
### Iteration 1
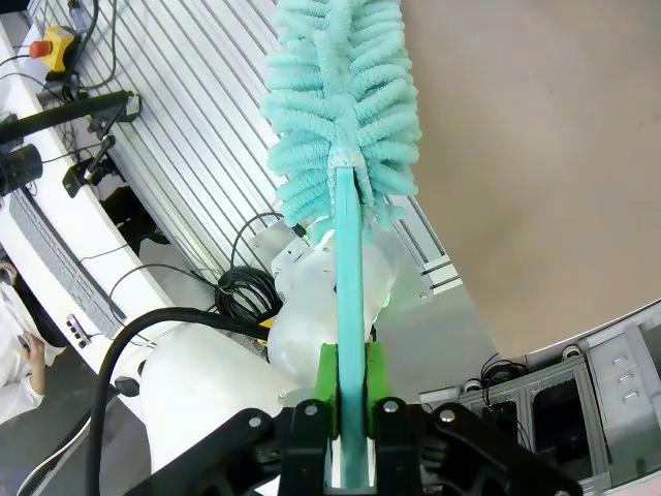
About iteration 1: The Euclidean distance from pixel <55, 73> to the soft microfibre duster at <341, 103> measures 78 centimeters.

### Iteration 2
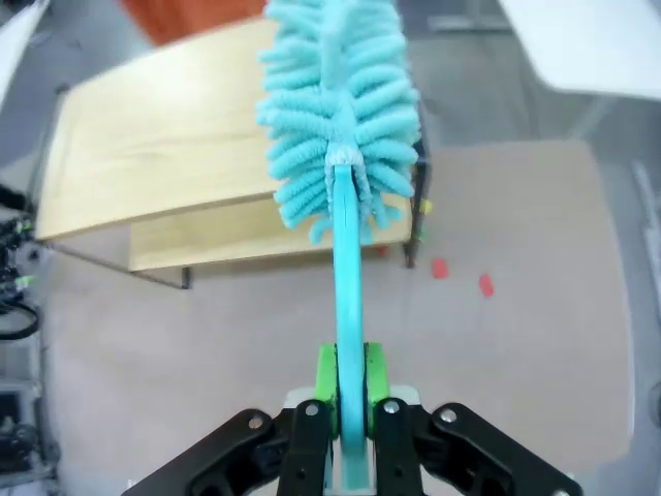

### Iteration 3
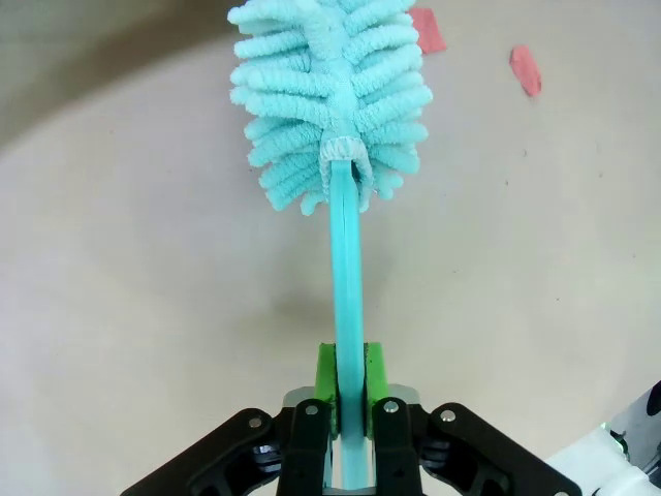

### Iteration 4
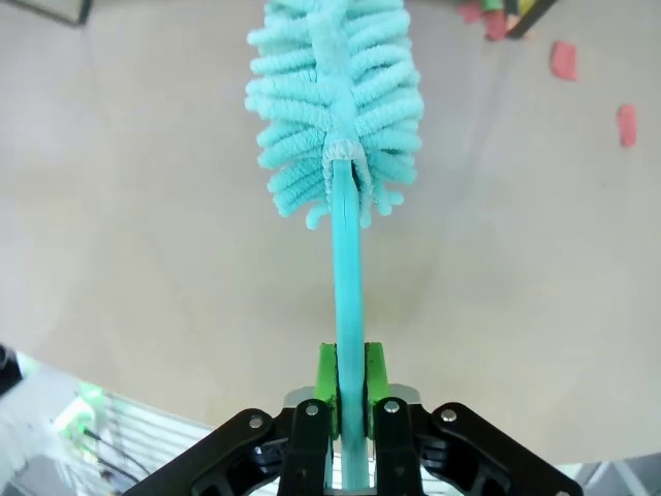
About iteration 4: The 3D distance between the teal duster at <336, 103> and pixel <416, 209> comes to 17 centimeters.

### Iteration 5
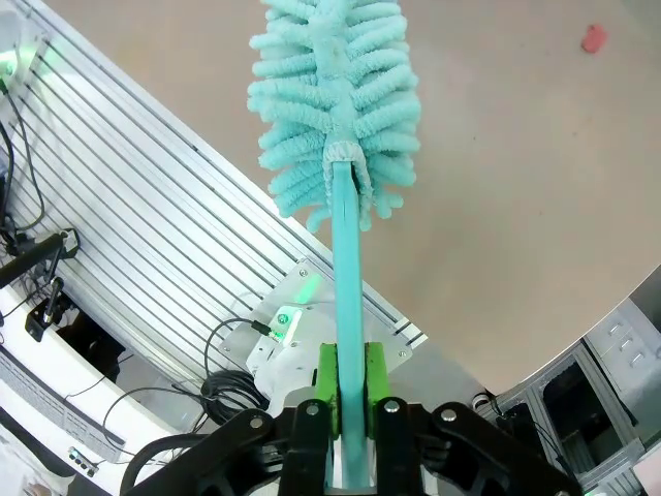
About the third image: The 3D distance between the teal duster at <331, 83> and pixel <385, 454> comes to 12 centimeters.

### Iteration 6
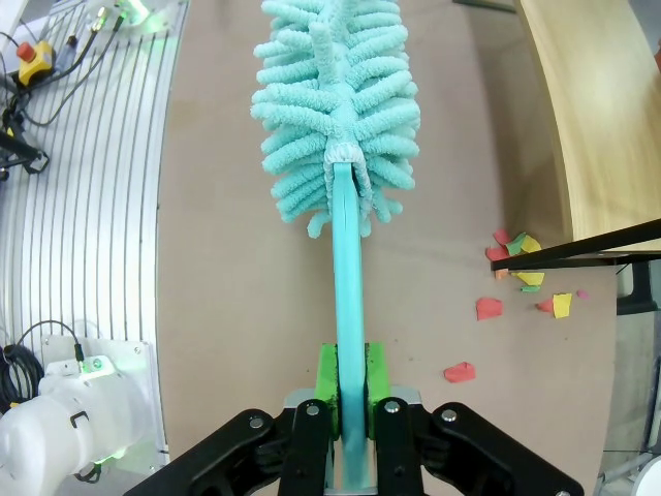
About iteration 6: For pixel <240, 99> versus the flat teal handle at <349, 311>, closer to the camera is the flat teal handle at <349, 311>.
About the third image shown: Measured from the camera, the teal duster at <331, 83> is 12 centimeters away.
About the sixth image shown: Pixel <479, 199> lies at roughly 42 centimeters from the camera.
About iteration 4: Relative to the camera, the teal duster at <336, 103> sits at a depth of 12 centimeters.
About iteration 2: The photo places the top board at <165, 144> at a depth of 31 centimeters.
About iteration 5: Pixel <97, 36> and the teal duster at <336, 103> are 36 centimeters apart.
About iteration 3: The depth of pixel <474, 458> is 9 centimeters.
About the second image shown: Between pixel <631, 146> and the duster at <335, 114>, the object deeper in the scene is pixel <631, 146>.
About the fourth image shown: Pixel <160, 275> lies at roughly 31 centimeters from the camera.
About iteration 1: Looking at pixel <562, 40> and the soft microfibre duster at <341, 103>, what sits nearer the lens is the soft microfibre duster at <341, 103>.
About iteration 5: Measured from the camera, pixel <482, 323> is 40 centimeters away.
